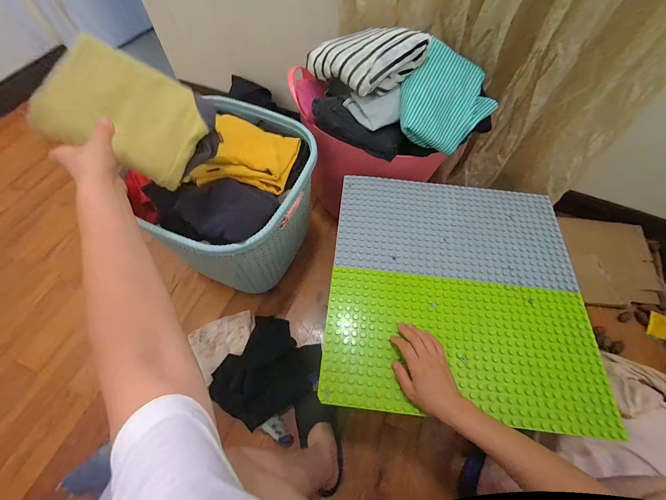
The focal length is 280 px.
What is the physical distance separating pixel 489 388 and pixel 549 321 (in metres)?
0.191

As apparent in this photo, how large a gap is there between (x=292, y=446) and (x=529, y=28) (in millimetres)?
1101

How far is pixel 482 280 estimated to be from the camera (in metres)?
0.583

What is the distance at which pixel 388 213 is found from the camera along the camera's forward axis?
65.7 cm

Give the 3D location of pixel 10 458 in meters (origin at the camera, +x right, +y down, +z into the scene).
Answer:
(-0.815, 0.527, 0.713)

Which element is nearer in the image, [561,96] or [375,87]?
[375,87]

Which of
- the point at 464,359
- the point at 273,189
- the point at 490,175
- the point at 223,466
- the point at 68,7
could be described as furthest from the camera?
the point at 68,7

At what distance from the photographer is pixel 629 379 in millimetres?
632

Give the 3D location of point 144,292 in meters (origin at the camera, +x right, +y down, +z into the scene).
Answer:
(-0.187, 0.042, 0.279)

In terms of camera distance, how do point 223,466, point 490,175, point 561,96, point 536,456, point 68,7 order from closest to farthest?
1. point 223,466
2. point 536,456
3. point 561,96
4. point 490,175
5. point 68,7

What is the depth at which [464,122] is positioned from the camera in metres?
0.628

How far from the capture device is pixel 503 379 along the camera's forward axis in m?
0.497

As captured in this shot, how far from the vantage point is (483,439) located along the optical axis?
413 millimetres

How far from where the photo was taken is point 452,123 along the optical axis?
0.630 m

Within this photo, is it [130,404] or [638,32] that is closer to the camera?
[130,404]

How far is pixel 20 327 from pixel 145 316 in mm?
1102

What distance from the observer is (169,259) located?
0.891 m

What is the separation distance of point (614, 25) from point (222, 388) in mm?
1187

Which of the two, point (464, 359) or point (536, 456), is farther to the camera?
point (464, 359)

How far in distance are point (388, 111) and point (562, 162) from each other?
0.552 m

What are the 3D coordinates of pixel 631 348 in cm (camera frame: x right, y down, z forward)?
(93.5, 30.7, 88.2)

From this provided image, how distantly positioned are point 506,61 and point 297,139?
1.808 ft

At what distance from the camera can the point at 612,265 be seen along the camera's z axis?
3.016 feet
